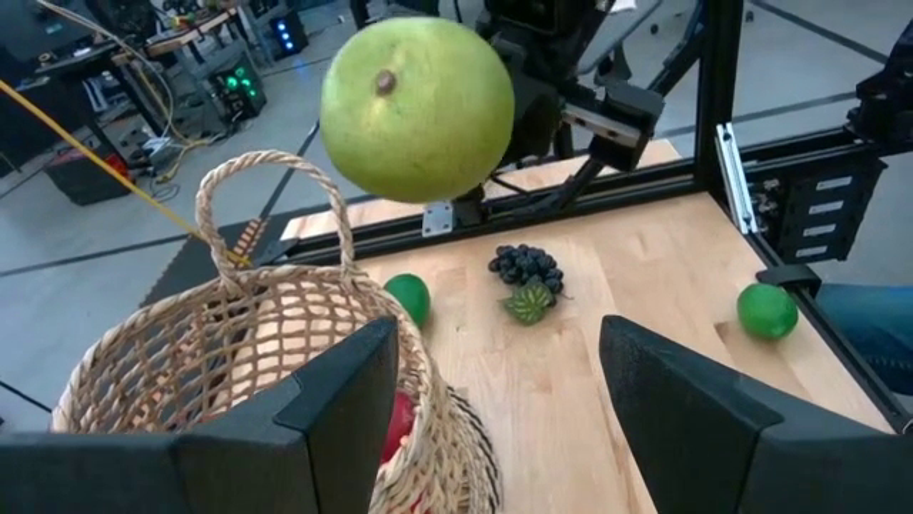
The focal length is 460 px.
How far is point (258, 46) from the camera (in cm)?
535.3
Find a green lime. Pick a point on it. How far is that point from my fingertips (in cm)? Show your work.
Where the fingertips would meet: pixel (503, 342), depth ≈ 11.0 cm
Green lime: pixel (768, 311), depth ≈ 45.9 cm
Ahead = object depth - fingertip depth = 45.9 - 11.0 = 34.9 cm
Right of the fingertips ≈ 29.9 cm
Down from the fingertips ≈ 3.2 cm
Distance = √(ahead² + right² + down²) = √(34.9² + 29.9² + 3.2²) = 46.1 cm
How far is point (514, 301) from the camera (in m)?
0.574
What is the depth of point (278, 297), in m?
0.458
